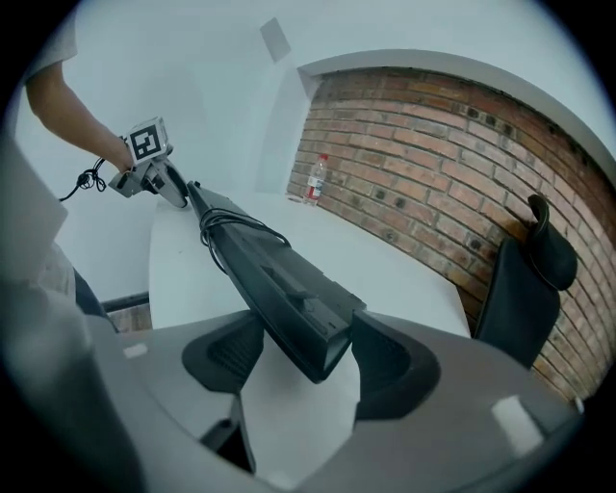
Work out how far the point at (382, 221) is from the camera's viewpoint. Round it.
50 cm
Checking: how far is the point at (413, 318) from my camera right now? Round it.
18 cm
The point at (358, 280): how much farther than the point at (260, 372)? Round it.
15 cm
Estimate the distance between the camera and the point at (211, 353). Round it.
4 cm
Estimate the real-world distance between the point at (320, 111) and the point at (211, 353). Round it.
89 cm
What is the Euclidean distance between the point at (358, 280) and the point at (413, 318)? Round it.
11 cm
